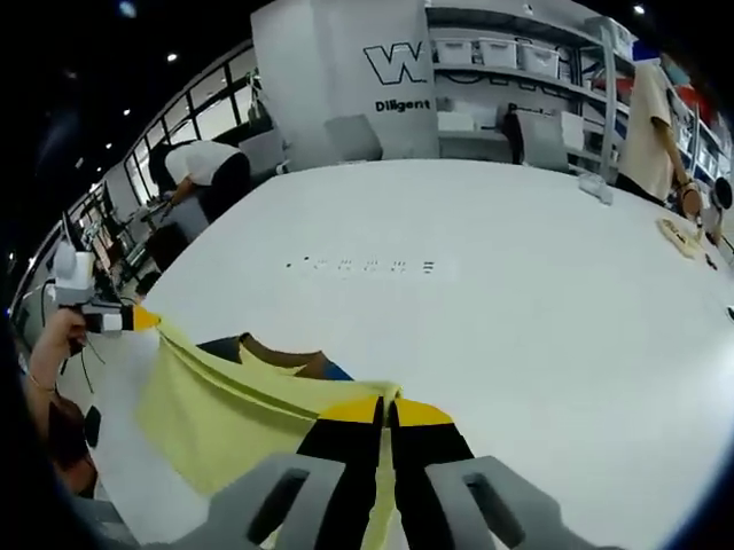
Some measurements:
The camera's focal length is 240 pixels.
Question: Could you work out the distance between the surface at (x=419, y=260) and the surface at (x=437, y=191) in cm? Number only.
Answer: 26.4

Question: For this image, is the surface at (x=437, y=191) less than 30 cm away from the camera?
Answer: no

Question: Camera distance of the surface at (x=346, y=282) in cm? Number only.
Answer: 33.5

